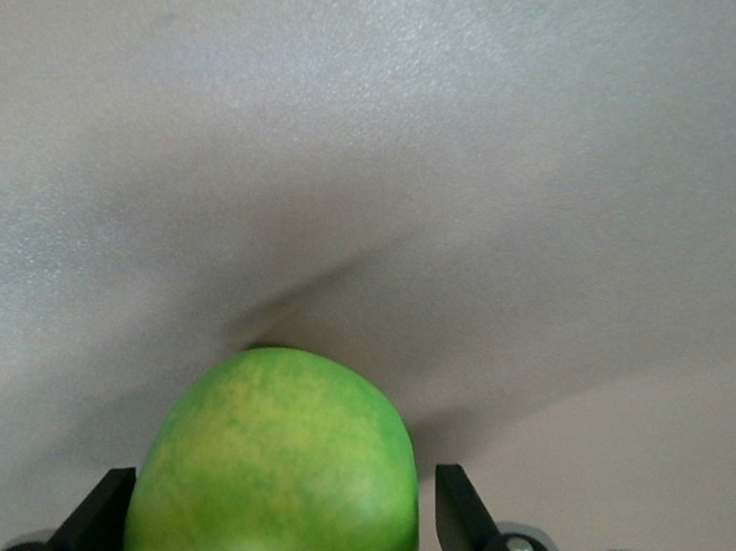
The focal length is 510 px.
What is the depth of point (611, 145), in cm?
14.7
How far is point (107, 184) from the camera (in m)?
0.152
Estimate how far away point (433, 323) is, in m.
0.166
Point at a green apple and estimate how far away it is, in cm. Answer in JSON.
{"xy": [275, 492], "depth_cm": 10.9}
